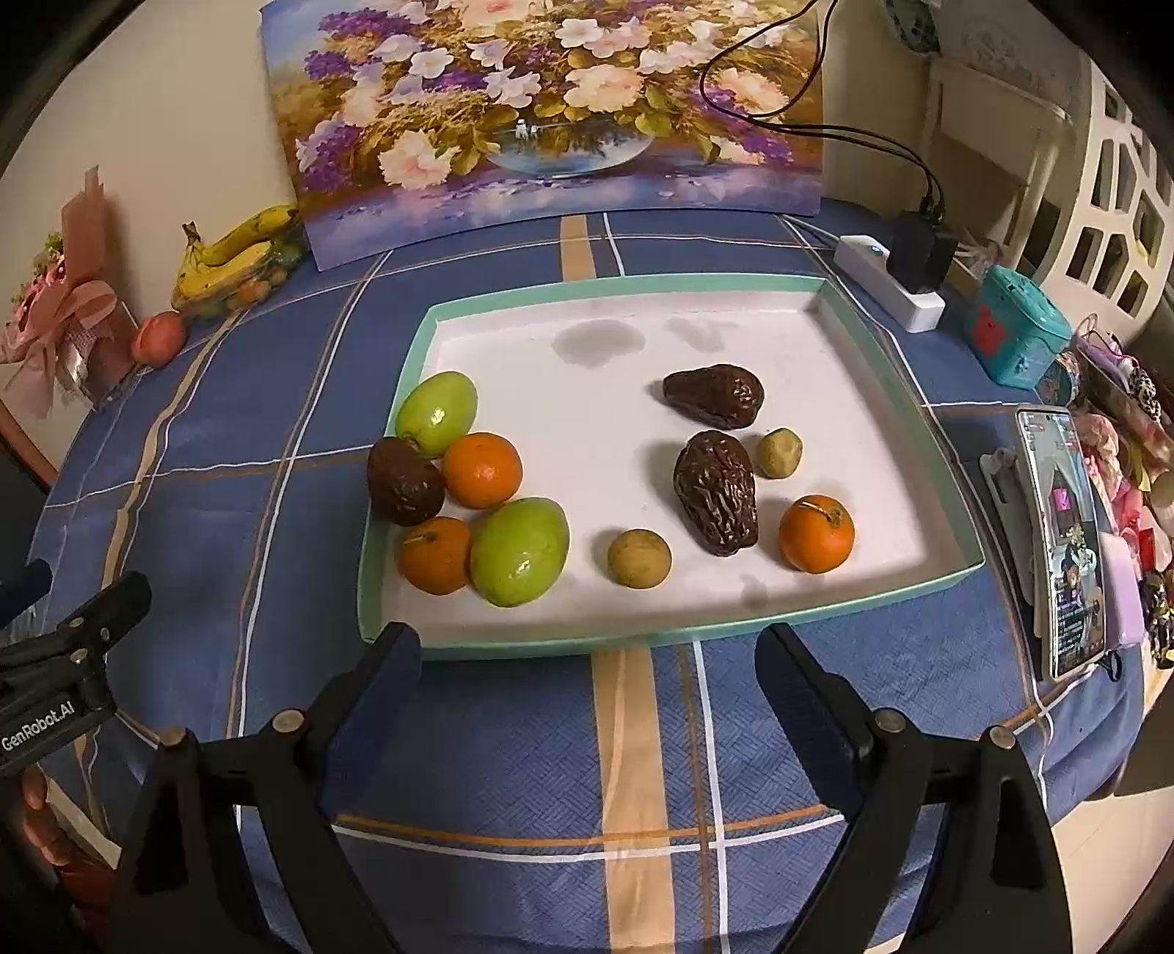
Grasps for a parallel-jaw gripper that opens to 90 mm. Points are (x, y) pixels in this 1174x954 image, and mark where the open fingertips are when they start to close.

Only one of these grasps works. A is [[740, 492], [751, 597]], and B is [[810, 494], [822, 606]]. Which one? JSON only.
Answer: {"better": "B", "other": "misses"}

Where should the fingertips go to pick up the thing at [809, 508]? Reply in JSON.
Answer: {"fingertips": [[804, 485], [837, 612]]}

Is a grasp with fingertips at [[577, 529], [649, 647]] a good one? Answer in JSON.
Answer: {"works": false, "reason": "blocked"}

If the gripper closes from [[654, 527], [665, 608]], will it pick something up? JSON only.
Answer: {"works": true}

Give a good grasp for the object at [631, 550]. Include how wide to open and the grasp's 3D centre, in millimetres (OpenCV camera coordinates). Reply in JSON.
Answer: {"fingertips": [[586, 563], [694, 572]], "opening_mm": 48, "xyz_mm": [24, 28, 195]}

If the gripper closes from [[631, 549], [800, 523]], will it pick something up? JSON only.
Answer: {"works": false, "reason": "blocked"}

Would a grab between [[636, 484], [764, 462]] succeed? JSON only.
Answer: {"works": true}

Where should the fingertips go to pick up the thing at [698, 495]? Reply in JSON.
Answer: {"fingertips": [[656, 515], [768, 494]]}

